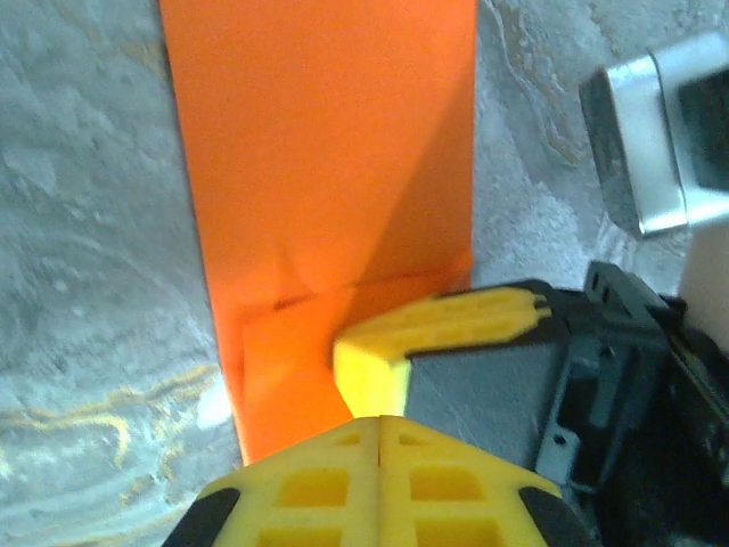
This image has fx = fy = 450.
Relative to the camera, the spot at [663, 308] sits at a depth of 12 cm.
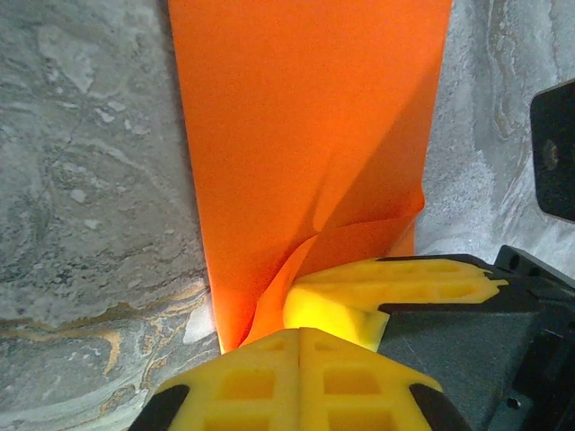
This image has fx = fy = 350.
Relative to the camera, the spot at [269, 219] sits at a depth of 10 cm.
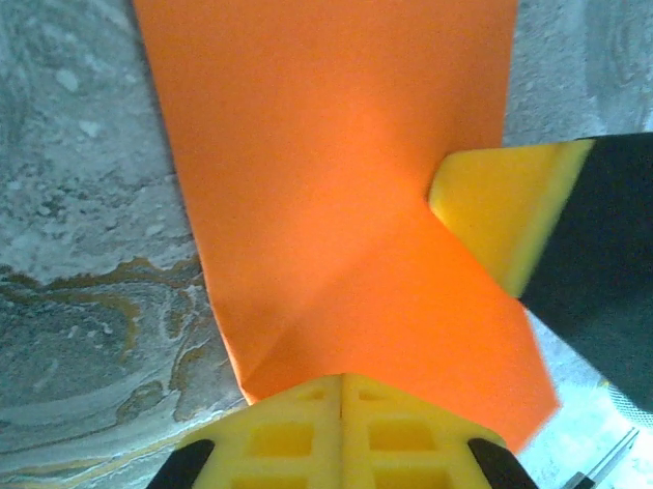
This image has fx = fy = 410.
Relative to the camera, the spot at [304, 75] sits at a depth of 8 cm.
